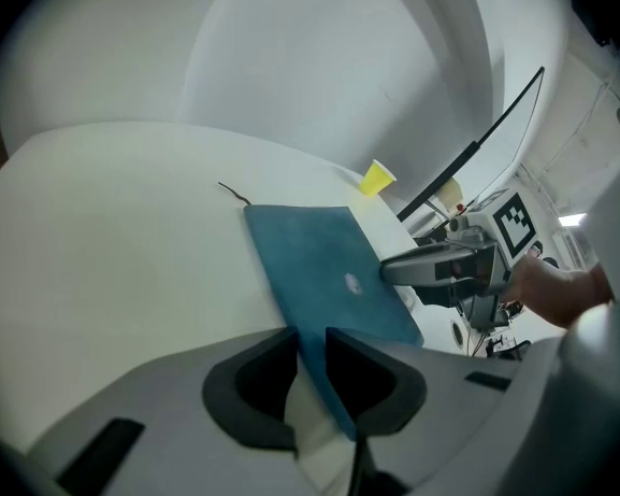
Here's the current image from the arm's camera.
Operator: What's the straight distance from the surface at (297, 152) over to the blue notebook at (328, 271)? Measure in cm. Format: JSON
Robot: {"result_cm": 30.5}
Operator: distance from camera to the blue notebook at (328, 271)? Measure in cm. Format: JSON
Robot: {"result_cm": 14.5}
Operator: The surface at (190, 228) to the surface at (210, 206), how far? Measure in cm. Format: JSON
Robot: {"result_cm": 3.4}
